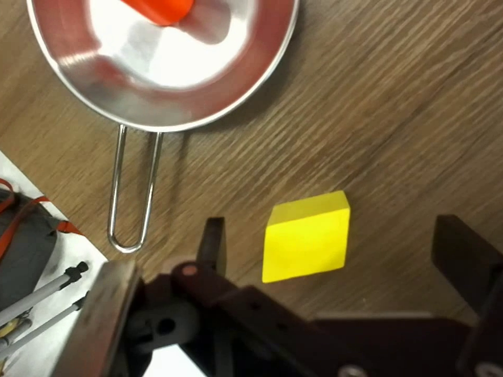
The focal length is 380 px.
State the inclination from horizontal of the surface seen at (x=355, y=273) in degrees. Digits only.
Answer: 0
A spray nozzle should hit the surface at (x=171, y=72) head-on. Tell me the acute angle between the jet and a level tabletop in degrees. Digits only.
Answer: 88
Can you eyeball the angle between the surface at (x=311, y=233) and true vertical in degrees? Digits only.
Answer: 82
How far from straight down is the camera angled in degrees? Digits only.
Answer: 15
